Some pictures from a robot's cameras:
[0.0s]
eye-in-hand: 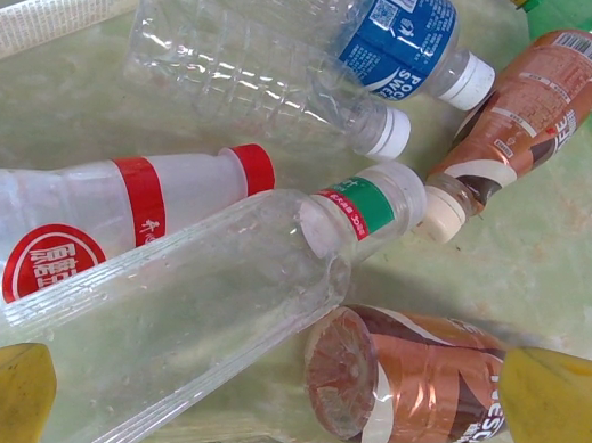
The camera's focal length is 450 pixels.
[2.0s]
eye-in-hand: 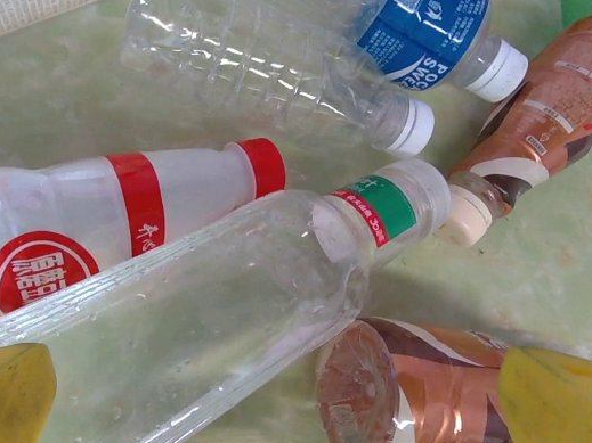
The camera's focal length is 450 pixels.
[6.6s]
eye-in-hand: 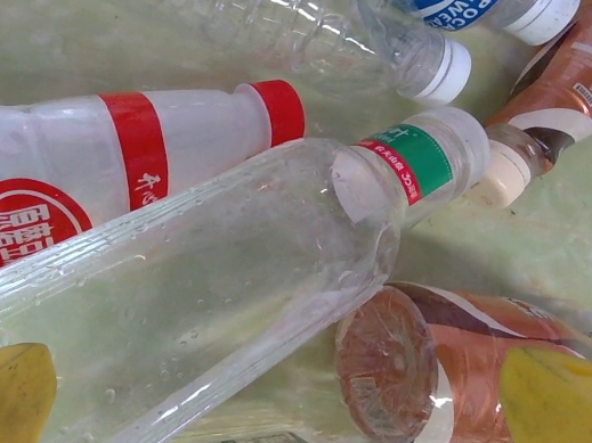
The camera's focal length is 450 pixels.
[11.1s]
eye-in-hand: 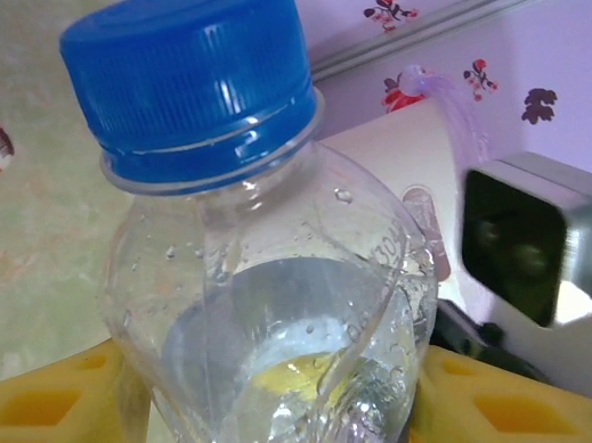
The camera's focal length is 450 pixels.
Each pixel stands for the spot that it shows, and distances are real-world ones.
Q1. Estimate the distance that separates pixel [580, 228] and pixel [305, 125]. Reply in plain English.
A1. Straight line: 8.4 cm.

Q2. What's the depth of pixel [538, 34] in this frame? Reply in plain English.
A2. About 70.2 cm from the camera.

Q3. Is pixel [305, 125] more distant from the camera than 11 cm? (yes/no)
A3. No.

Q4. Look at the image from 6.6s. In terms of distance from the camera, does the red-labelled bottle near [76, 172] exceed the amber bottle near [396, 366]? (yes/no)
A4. No.

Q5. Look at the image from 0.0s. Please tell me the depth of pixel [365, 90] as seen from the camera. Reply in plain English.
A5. Depth: 25.1 cm.

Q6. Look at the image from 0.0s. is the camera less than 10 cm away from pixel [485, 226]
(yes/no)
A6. No.

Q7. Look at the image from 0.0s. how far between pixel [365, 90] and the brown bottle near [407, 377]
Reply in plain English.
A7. About 15.2 cm apart.

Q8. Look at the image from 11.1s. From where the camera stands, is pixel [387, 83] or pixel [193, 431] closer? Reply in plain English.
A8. Pixel [193, 431] is closer to the camera.

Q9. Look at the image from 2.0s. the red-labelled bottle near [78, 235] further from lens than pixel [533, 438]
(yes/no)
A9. Yes.

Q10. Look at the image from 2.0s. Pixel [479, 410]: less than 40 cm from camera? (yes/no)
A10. Yes.

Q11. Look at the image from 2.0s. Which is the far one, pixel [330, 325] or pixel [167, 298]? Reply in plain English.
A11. Pixel [330, 325] is the more distant one.

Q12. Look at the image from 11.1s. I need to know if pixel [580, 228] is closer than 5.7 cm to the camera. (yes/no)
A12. No.

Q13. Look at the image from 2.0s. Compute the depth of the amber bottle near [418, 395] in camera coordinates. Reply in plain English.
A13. 16.5 cm or so.

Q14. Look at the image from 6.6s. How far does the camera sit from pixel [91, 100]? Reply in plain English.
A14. Pixel [91, 100] sits about 13.4 cm away.

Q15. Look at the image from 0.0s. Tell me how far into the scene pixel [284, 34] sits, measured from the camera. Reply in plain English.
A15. 24.1 cm.

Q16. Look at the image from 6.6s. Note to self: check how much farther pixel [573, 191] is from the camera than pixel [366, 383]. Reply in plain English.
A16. The gap is 8.7 cm.

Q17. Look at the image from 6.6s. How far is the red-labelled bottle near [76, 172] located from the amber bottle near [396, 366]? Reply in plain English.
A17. Somewhere around 12.4 cm.

